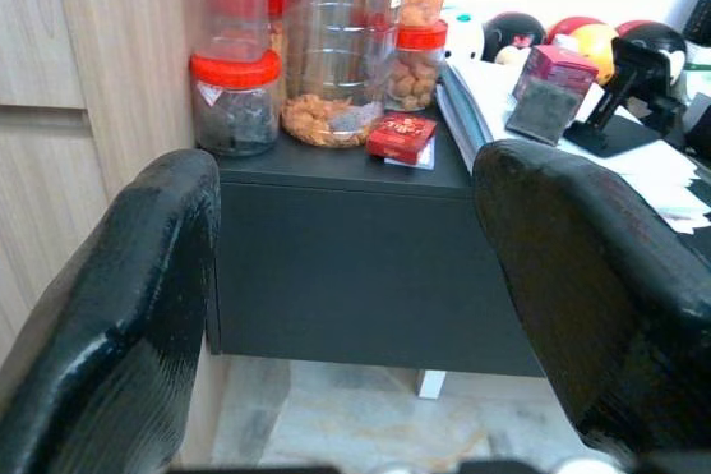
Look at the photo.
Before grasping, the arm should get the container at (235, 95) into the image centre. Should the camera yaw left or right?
left
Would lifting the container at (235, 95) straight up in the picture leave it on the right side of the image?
no
